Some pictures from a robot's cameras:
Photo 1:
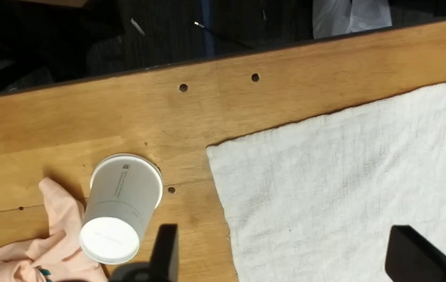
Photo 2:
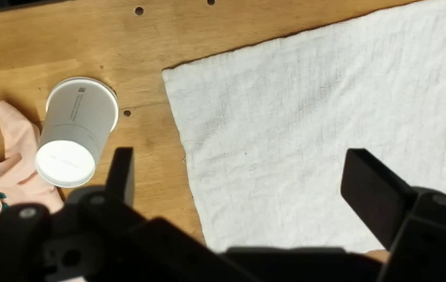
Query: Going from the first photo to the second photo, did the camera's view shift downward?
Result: Yes.
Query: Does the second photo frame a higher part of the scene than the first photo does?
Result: No.
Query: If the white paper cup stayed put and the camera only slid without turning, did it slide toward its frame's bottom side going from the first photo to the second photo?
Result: Yes.
